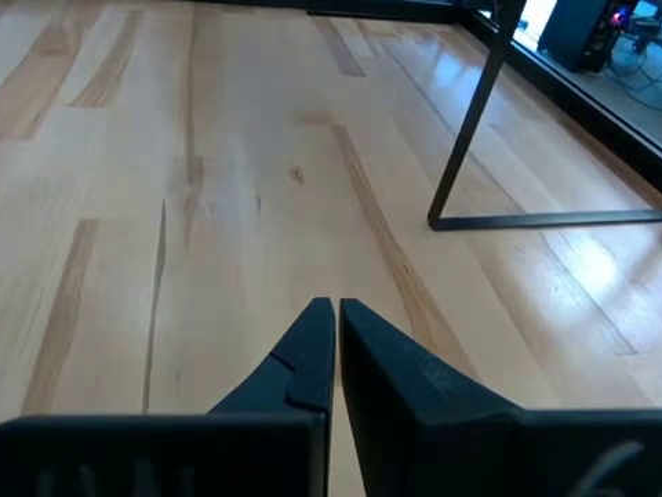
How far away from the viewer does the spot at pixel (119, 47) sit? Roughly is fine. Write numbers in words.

four hundred six millimetres

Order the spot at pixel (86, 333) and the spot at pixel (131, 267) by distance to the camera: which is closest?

the spot at pixel (86, 333)

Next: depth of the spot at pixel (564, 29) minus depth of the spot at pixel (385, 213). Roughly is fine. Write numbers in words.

two thousand nine hundred sixty-two millimetres

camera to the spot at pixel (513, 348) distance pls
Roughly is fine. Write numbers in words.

two hundred twenty millimetres

